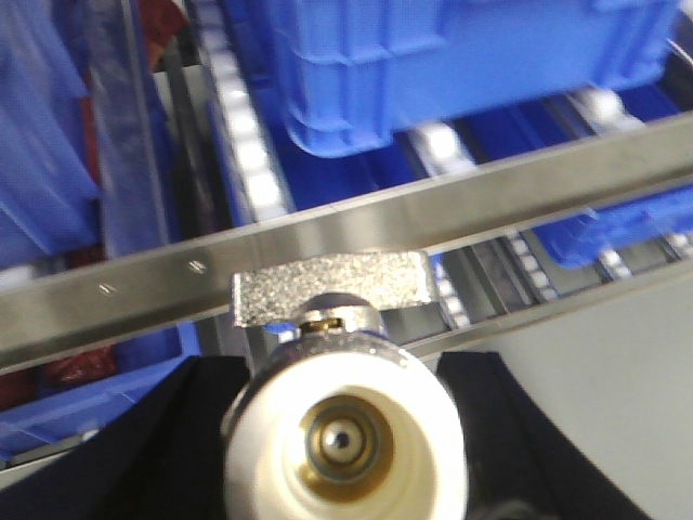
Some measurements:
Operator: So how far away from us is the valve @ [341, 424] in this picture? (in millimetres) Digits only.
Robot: 94
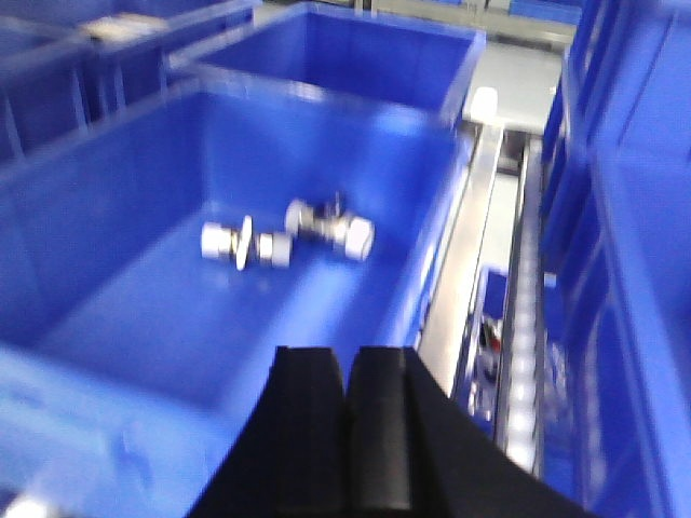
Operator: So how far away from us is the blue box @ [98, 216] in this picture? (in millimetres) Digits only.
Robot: 485
